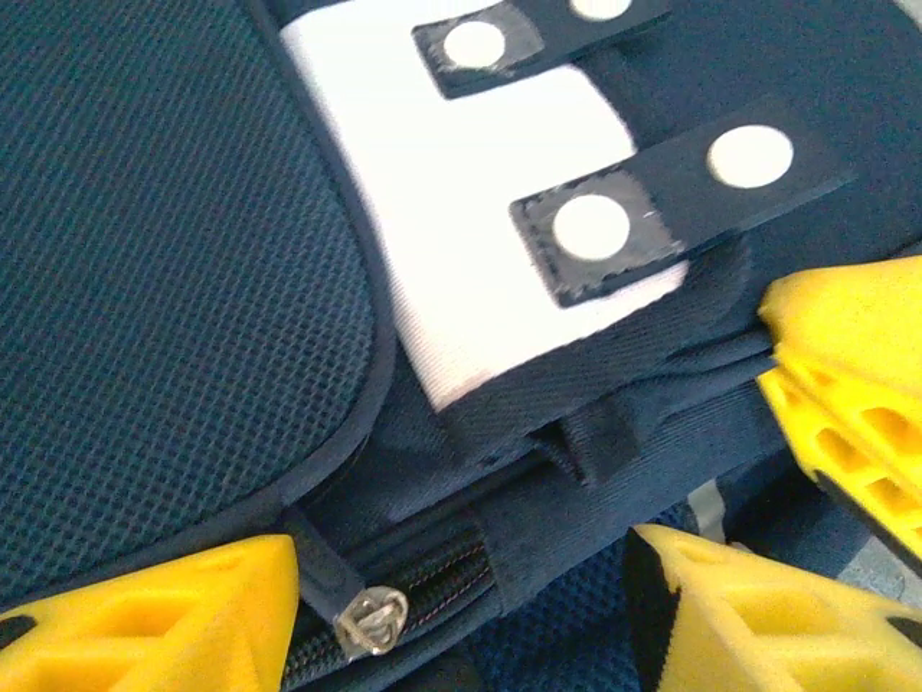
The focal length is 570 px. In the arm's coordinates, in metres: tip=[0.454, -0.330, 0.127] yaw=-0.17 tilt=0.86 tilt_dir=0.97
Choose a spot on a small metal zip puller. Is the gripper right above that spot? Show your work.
Small metal zip puller: pixel (370, 619)
Where the gripper would land: (427, 553)
Gap right in the image ≈ -0.010 m
Gap up in the image ≈ -0.010 m
Image right, in the arm's axes = (cos(yaw), sin(yaw)) = (cos(-0.17), sin(-0.17)) = (0.986, -0.169)
Image up, in the arm's axes = (-sin(yaw), cos(yaw)) = (0.169, 0.986)
Move = gap right × image right + gap up × image up = -0.010 × (0.986, -0.169) + (-0.010) × (0.169, 0.986) = (-0.012, -0.008) m
Goal = tip + move = (0.454, -0.330) + (-0.012, -0.008) = (0.442, -0.338) m
Length of the move = √((-0.012)² + (-0.008)²) = 0.014 m
Lined up (within 0.02 m)? 0.014 < 0.02, so yes
